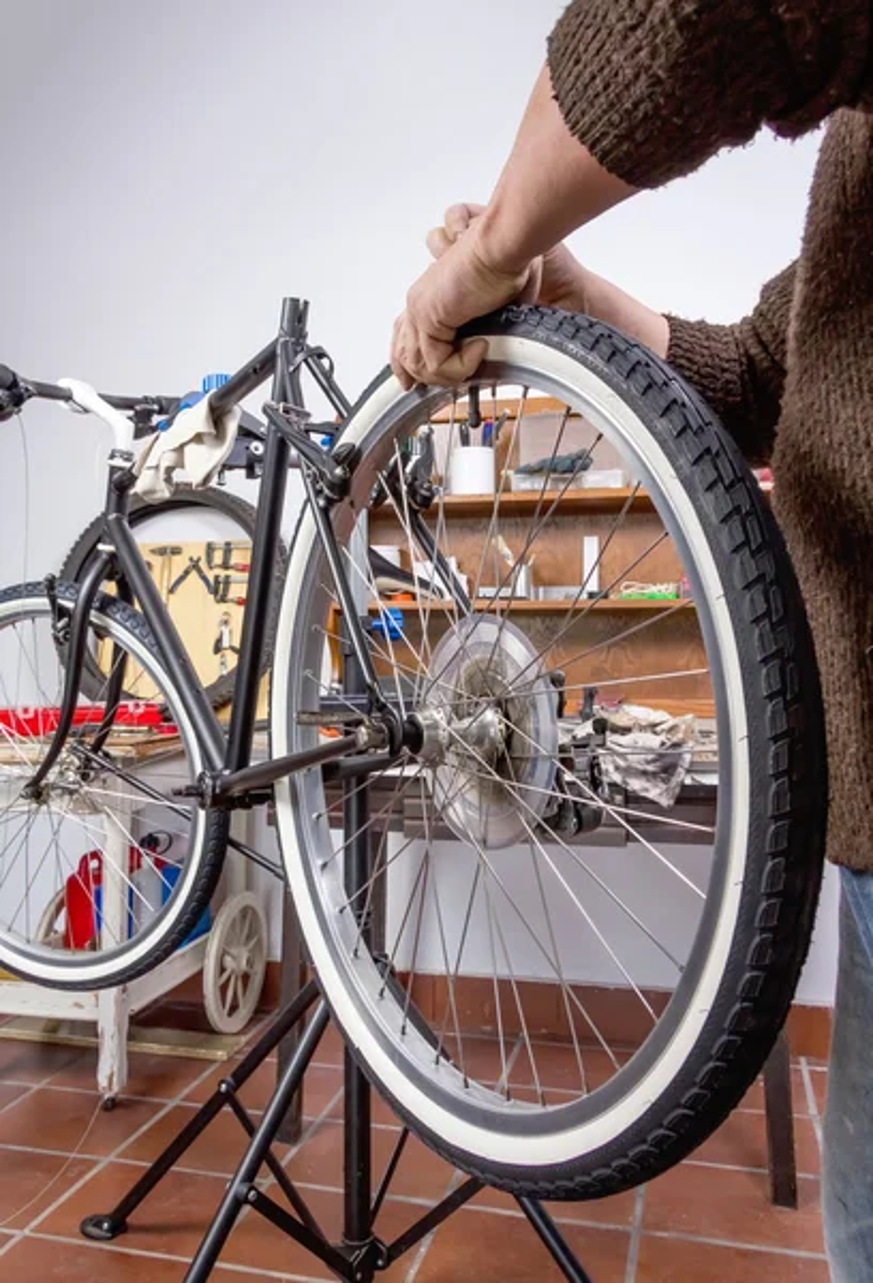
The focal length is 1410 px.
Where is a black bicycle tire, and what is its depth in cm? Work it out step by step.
Location: (771, 768)
Edges: (687, 1153), (707, 409)
Span in the image = √((707 − 687)² + (1153 − 409)²) = 744 px
Actual span ≈ 56.9 cm
Distance = focal length × actual span ÷ span in the image = 1410 × 56.9 ÷ 744 = 107.8 cm
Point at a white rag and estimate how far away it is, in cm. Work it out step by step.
Location: (187, 450)
Edges: (135, 490), (238, 409)
Span in the image = √((238 − 135)² + (490 − 409)²) = 131 px
Actual span ≈ 15.9 cm
Distance = focal length × actual span ÷ span in the image = 1410 × 15.9 ÷ 131 = 171.1 cm
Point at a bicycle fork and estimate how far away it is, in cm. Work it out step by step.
Location: (78, 636)
Edges: (39, 798), (120, 452)
Span in the image = √((120 − 39)² + (798 − 452)²) = 355 px
Actual span ≈ 49.8 cm
Distance = focal length × actual span ÷ span in the image = 1410 × 49.8 ÷ 355 = 197.8 cm
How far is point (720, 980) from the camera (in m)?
1.082
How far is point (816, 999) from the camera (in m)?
2.433
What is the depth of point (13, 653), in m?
2.865
